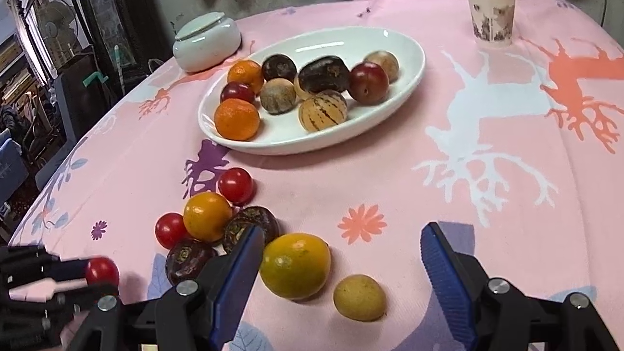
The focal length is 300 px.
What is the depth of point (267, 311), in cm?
15.7
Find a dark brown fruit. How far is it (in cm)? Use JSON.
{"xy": [188, 256], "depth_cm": 17.7}
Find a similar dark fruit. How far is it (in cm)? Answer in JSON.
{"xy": [370, 82], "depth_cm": 26.1}
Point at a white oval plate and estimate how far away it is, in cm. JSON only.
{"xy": [359, 39], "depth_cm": 37.6}
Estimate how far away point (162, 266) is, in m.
0.194
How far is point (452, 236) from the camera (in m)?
0.169
